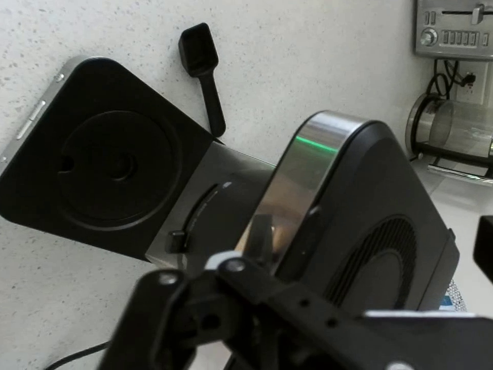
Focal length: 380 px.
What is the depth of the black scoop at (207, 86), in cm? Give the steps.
True size ≈ 13.6 cm
Endpoints: (190, 27), (222, 134)
Size in the image = √((222 - 190)² + (134 - 27)²) = 112 px
Distance = focal length × true size / size in the image = 380 × 13.6 / 112 = 46.1 cm
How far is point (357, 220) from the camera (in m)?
0.177
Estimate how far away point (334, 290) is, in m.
0.178
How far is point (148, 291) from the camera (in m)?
0.101
